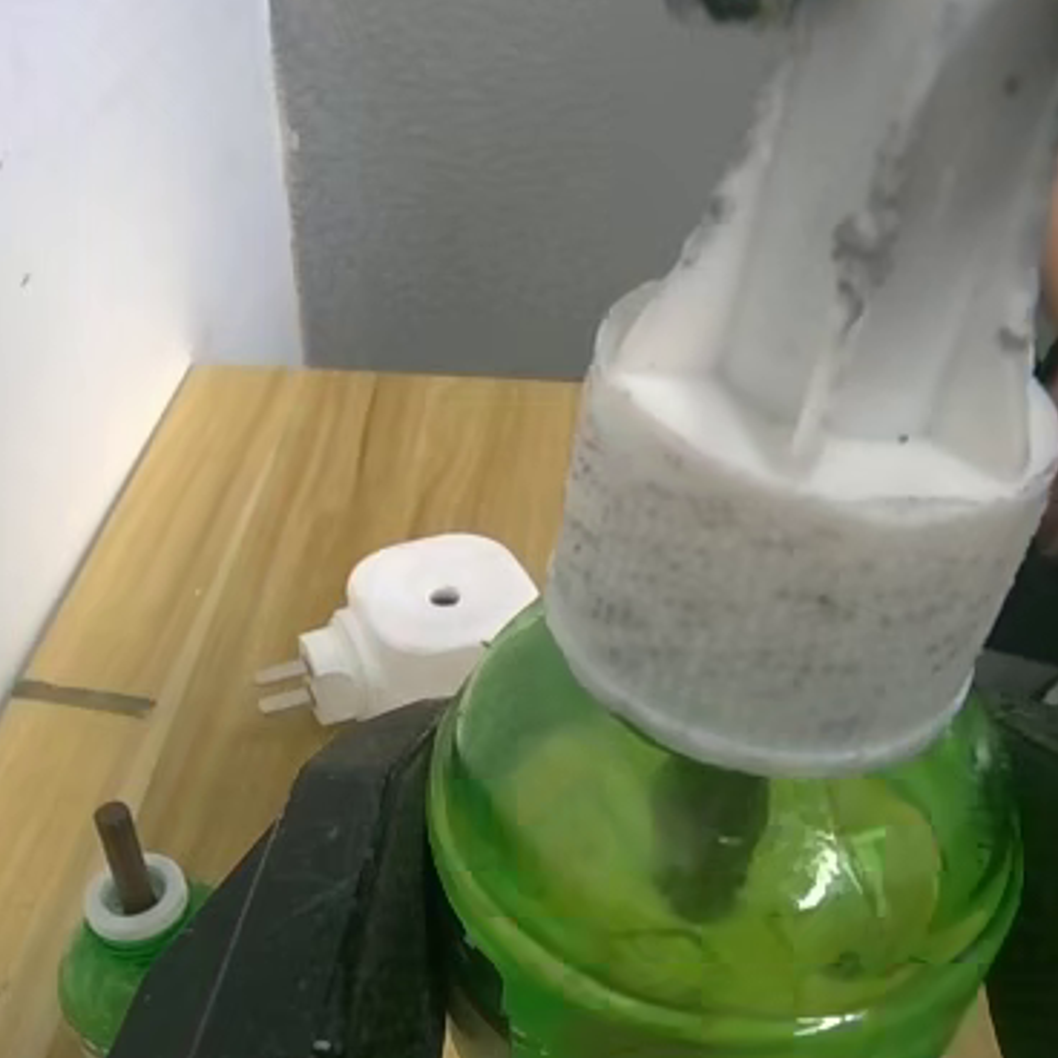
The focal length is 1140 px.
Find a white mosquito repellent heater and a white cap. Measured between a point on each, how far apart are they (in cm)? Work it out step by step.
White mosquito repellent heater: pixel (429, 616), depth ~ 33.9 cm
White cap: pixel (800, 541), depth ~ 5.5 cm
Offset in the image plane ~ 6.2 cm
Depth offset = 33.9 - 5.5 = 28.4 cm
Straight-line distance = sqrt(offset in the image plane**2 + depth offset**2) = sqrt(6.2**2 + 28.4**2) = 29.1 cm
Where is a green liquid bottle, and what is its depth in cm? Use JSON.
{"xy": [714, 958], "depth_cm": 6.6}
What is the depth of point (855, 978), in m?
0.07
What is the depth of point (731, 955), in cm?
6.6
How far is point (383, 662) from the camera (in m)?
0.33
